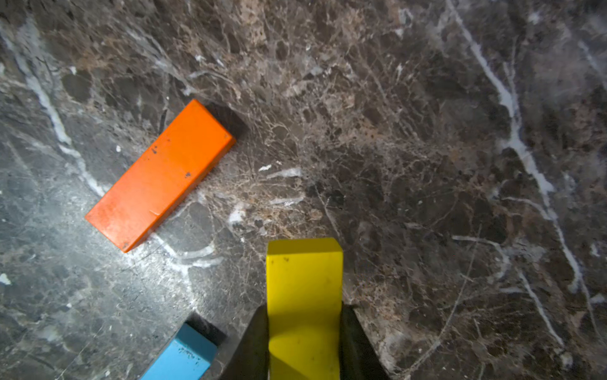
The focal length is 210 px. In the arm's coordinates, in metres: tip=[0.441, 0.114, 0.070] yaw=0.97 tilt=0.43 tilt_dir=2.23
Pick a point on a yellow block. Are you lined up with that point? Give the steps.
Yellow block: at (303, 279)
Going straight down, the gripper lands at: (301, 316)
Error right in the image ≈ -0.001 m
Error up in the image ≈ 0.021 m
Image right, in the arm's axes = (cos(yaw), sin(yaw)) = (cos(0.97), sin(0.97)) = (0.565, 0.825)
Image up, in the arm's axes = (-sin(yaw), cos(yaw)) = (-0.825, 0.565)
Move = error right · image right + error up · image up = -0.001 · (0.565, 0.825) + 0.021 · (-0.825, 0.565) = (-0.018, 0.011) m
Target = tip + move = (0.441, 0.114) + (-0.018, 0.011) = (0.423, 0.125) m
Distance to move = √((-0.018)² + 0.011²) = 0.021 m
Lined up (within 0.02 m)? 0.021 ≥ 0.02, so no
